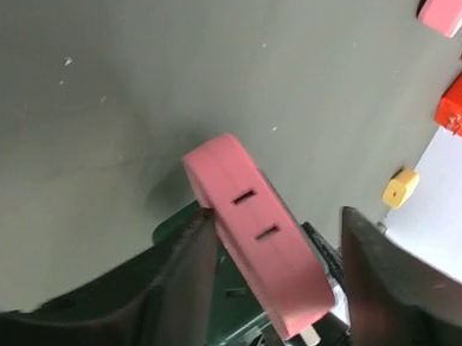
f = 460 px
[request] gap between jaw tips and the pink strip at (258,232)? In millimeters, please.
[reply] Roughly 20 millimeters
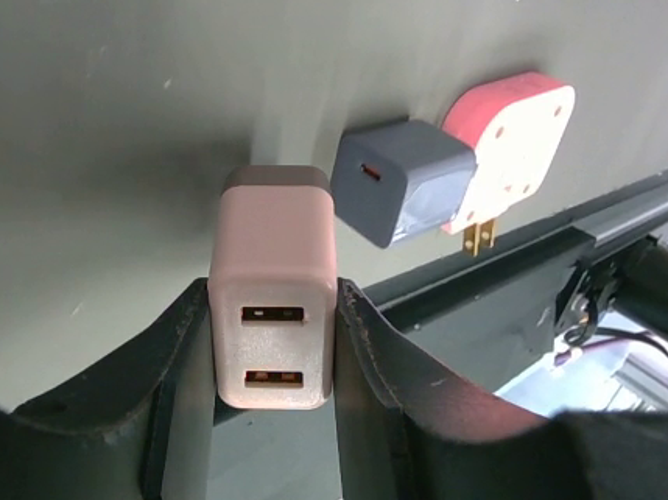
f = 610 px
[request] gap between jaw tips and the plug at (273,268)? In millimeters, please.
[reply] Roughly 30 millimeters
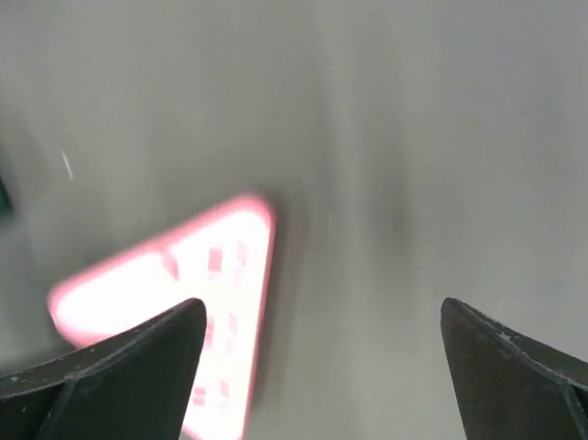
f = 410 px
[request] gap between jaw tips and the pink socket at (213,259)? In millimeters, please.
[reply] Roughly 104 millimeters
